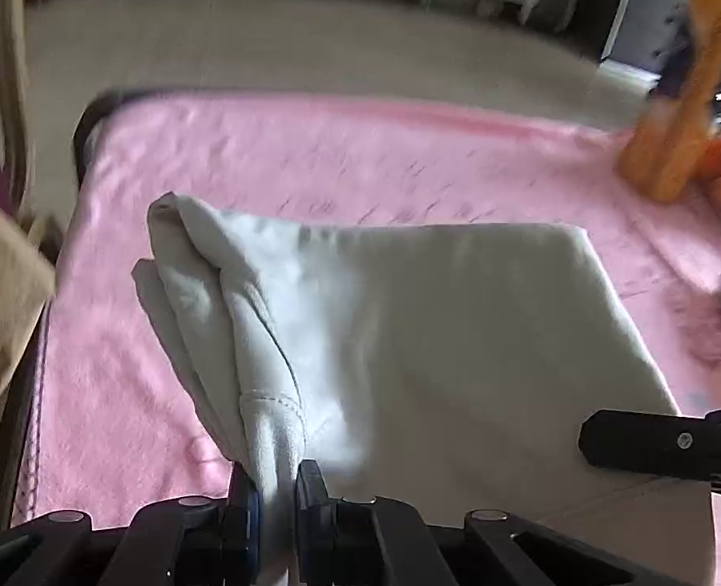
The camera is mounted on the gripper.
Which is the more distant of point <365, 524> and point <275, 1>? point <275, 1>
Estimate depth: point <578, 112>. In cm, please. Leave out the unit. 182
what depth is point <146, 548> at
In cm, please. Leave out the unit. 8
